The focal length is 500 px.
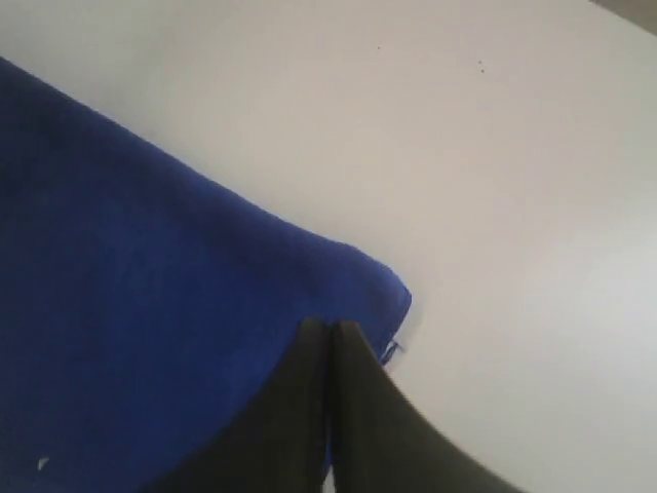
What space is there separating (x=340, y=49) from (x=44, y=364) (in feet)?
0.716

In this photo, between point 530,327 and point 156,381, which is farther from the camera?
point 530,327

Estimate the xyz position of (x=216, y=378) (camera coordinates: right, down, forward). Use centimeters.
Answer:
(-4.8, 6.6, 21.7)

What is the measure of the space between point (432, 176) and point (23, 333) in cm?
20.8

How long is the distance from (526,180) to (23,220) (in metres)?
0.253

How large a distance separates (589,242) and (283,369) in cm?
23.8

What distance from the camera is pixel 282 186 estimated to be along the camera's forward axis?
10.34 inches

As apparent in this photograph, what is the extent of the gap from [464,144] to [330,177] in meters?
0.080

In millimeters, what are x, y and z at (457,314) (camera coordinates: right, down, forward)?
(65, 45, 253)

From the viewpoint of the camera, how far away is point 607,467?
23.9cm

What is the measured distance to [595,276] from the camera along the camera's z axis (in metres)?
0.270

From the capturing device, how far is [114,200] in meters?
0.233

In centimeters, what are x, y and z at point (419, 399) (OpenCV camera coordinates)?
(4.3, 8.2, 23.8)

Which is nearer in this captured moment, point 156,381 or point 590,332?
point 156,381

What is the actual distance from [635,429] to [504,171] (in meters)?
0.143

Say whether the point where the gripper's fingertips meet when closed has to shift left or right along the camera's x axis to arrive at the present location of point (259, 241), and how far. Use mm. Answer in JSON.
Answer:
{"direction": "left", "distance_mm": 30}

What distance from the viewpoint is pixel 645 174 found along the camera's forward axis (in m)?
0.294

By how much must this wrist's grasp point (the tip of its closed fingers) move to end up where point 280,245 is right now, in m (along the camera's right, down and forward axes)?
(-0.021, -0.022, 0.107)

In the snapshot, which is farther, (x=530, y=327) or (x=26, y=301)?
(x=530, y=327)

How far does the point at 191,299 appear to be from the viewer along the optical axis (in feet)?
0.740

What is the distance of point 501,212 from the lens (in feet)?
0.901

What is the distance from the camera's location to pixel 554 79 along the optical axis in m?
0.308

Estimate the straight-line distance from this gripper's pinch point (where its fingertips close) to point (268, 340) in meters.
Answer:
0.108

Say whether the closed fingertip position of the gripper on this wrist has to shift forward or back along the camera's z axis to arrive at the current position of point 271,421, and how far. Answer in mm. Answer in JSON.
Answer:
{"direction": "back", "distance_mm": 45}

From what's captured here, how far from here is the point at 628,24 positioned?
33.0 centimetres
